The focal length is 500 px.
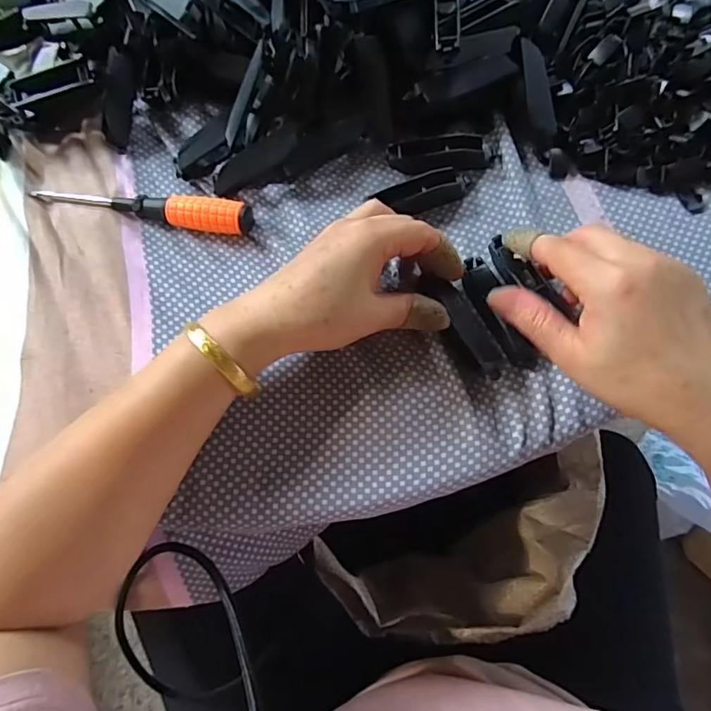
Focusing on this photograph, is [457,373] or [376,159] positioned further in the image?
[376,159]

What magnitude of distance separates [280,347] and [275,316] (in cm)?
1.6

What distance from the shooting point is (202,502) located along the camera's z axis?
285mm

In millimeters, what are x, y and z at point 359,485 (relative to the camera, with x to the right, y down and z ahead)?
(2, 74, 284)

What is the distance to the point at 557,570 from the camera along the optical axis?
1.486 ft

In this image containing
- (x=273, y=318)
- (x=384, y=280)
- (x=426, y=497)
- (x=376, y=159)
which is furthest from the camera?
(x=376, y=159)

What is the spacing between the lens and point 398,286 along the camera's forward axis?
1.055ft

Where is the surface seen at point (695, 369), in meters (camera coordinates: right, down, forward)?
(0.156, 0.006, 0.228)

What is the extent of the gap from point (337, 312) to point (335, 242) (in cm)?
3.7

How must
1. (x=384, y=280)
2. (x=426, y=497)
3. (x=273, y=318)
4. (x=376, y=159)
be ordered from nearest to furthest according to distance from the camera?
(x=273, y=318) < (x=426, y=497) < (x=384, y=280) < (x=376, y=159)

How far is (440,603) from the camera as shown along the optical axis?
0.51 metres

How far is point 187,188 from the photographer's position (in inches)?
13.95

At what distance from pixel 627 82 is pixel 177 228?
12.52 inches

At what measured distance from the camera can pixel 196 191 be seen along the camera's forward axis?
1.154 feet

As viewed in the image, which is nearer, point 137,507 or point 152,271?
point 137,507

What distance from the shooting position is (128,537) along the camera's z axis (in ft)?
0.87

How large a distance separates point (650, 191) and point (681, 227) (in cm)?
3.2

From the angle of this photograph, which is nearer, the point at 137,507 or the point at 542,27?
the point at 137,507

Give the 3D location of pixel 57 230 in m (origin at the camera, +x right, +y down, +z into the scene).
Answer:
(-0.206, -0.086, 0.342)

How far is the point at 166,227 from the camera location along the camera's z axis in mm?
342

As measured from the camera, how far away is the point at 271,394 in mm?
303

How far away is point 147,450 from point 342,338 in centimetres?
11.2

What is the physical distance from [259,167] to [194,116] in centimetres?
8.1
